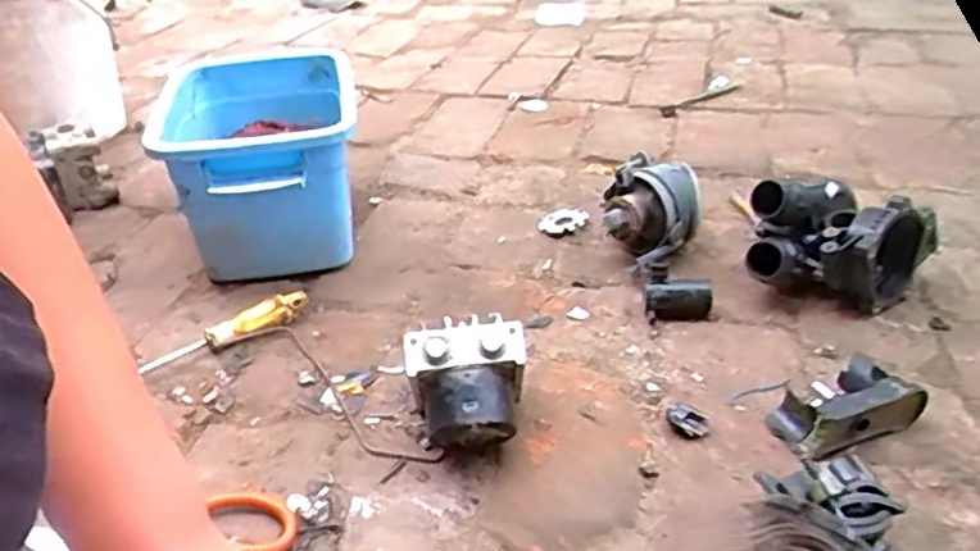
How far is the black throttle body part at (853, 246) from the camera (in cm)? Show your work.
Endpoints: (749, 203), (938, 245)
Real span ≈ 17.8 cm
Span in pixels = √((938 - 749)² + (245 - 203)²) = 194 px
Focal length ≈ 800 px
Distance from the camera = focal length · real span / span in pixels = 800 · 17.8 / 194 = 73.4 cm
